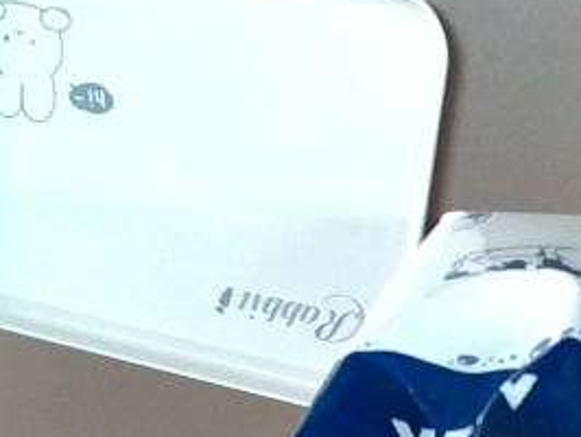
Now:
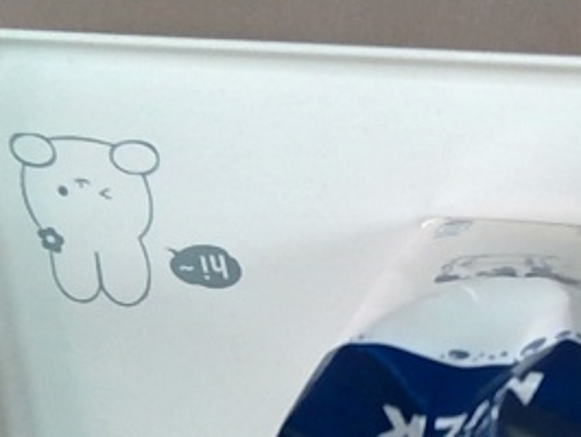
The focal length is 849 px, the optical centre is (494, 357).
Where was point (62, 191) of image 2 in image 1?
[6, 38]
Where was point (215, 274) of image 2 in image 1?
[97, 104]
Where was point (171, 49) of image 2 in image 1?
out of view
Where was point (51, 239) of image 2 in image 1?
out of view
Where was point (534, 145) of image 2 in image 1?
[297, 32]
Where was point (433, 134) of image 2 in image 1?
[239, 20]
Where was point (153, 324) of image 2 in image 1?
[53, 137]
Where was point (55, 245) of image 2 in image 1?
out of view
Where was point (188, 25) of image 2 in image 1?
out of view
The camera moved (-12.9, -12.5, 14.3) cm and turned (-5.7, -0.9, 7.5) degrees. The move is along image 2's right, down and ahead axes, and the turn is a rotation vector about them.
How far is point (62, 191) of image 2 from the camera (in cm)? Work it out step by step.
Same point in image 1: (6, 38)
Lens distortion: too large to triangulate
Estimated depth ≈ 30.9 cm
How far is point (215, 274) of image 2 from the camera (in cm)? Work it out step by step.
Same point in image 1: (97, 104)
Lens distortion: small
Without the rotation = (97, 104) rotated by (5.7, 0.9, -7.5) degrees = (65, 67)
Shift in y = 67 - 274 = -207 px
Pixels from centre = 67 - 357 = -290 px
Depth = (focal length · move down - pixels from centre · move ahead) / shift = (849 · (-12.5) - (-290) · 14.3) / (-207) = (-10612.5 - (-4147)) / (-207) = -6465.5 / (-207) = 31.2 cm
